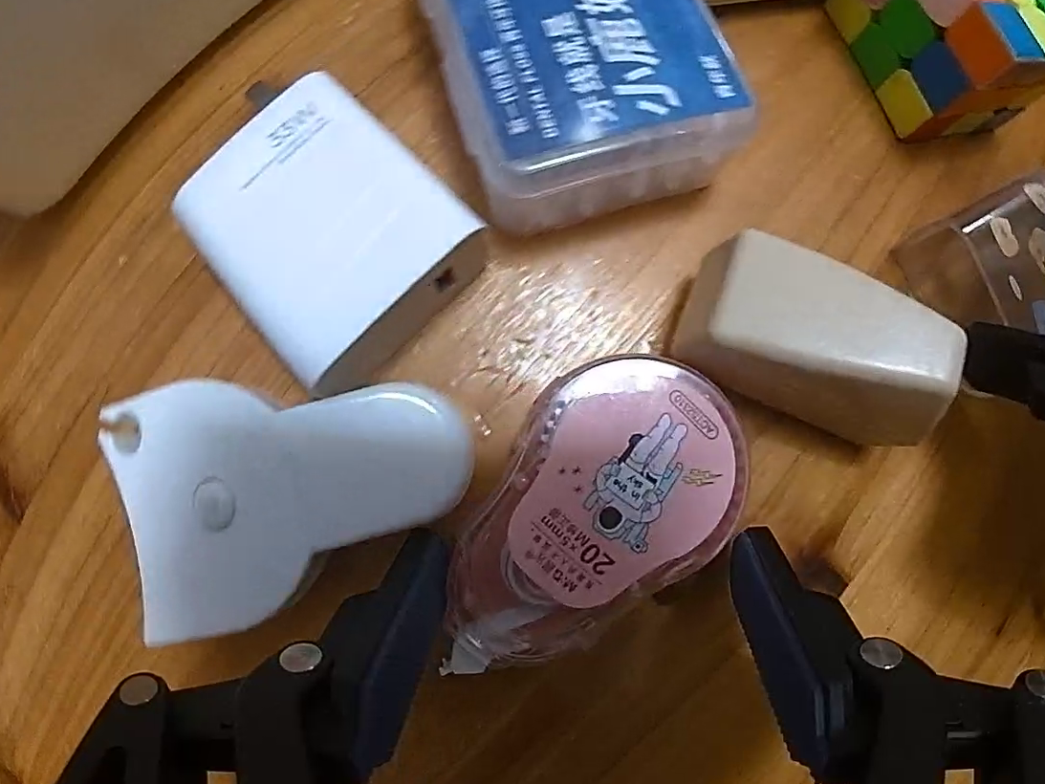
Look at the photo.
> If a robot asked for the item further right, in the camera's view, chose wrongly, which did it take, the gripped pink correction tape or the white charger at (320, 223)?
The white charger.
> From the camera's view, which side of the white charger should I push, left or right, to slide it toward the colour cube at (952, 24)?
Left.
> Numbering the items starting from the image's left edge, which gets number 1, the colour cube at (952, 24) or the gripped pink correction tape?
The gripped pink correction tape.
